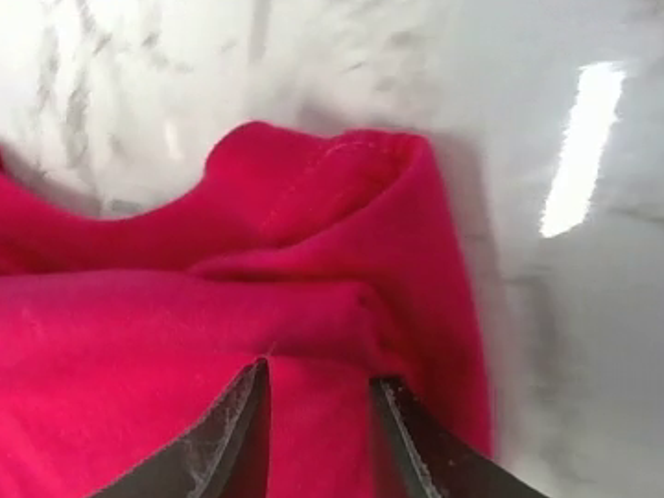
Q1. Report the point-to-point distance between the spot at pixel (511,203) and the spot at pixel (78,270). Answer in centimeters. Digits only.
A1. 13.6

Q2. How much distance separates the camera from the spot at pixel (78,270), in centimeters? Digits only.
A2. 21.2

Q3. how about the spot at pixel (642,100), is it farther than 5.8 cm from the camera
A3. Yes.

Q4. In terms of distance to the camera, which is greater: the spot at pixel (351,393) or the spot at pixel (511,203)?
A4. spot at pixel (351,393)

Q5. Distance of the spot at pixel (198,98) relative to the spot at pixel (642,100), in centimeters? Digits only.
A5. 10.3

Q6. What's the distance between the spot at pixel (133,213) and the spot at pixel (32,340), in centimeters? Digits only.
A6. 4.4

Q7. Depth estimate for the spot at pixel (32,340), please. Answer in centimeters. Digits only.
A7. 18.8

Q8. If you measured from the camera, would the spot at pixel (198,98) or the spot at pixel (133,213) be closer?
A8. spot at pixel (198,98)

